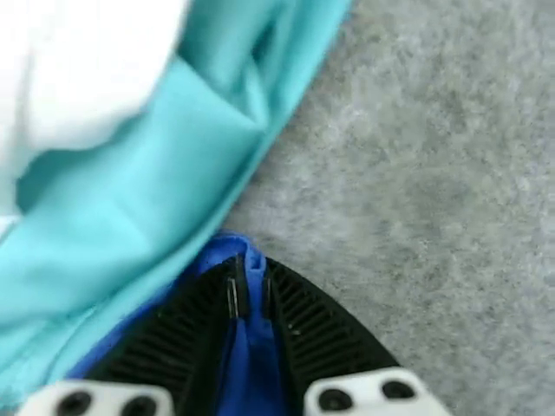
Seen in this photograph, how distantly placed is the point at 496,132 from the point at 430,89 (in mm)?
28

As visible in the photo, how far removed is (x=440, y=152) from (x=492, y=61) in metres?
0.033

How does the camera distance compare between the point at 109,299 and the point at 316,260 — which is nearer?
the point at 109,299

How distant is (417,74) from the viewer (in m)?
0.125

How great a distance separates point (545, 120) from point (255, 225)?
4.14 inches

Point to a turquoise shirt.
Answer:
(157,199)

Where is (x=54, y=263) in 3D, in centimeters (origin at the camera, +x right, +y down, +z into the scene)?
(-5.3, 1.5, 10.0)

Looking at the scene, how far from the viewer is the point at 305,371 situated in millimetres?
82

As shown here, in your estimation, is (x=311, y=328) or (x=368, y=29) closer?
(x=311, y=328)

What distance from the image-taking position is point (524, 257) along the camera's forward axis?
0.143 meters

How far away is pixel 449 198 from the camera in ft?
0.441

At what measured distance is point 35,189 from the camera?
3.83 inches

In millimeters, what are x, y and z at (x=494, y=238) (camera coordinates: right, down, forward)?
(80, 12, 140)

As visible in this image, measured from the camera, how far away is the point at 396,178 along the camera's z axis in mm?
130

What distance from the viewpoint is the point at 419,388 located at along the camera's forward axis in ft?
0.246

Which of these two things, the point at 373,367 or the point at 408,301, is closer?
the point at 373,367

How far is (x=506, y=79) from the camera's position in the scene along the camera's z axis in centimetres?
13.0

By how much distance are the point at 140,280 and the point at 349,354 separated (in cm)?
5.5
